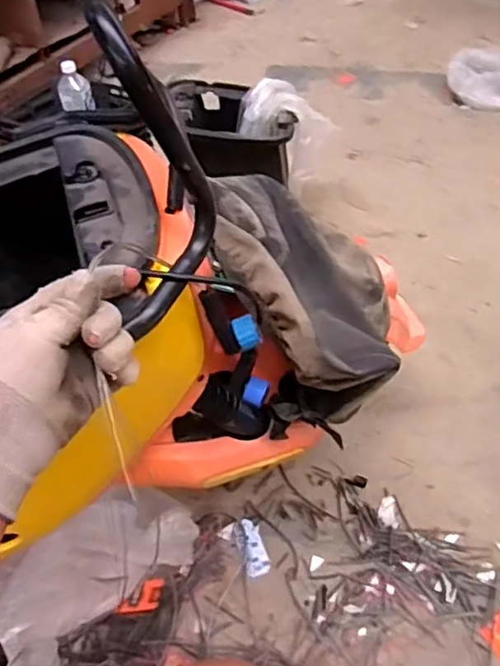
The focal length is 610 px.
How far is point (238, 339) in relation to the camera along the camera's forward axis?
561mm

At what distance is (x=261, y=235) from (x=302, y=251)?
0.076m

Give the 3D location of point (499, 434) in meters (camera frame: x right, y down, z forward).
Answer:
(0.436, 0.177, 1.058)

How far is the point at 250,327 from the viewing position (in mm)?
563

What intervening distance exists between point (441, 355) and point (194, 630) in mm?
658

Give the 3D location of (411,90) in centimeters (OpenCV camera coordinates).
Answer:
(56.2, -84.6, 209.0)

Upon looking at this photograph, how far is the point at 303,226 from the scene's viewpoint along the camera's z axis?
27.97 inches

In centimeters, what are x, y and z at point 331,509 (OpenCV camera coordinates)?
(13.4, 29.1, 100.5)

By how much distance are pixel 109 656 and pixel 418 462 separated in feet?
1.865

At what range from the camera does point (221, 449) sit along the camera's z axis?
819mm

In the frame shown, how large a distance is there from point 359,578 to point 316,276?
49.4 centimetres

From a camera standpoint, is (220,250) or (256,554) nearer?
(220,250)

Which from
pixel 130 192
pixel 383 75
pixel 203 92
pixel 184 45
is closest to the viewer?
pixel 130 192

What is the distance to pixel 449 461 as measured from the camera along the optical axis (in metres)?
1.040

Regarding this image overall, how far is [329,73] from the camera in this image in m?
2.225

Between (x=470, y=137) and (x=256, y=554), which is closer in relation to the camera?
(x=256, y=554)

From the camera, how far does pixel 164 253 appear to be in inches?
21.62

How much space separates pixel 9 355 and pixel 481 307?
115.6 centimetres

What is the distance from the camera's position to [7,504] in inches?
13.72

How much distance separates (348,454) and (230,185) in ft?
1.840

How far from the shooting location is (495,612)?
0.874 m

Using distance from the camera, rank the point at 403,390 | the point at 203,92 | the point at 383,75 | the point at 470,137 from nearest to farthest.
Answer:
the point at 403,390 < the point at 203,92 < the point at 470,137 < the point at 383,75

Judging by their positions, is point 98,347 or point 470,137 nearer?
point 98,347
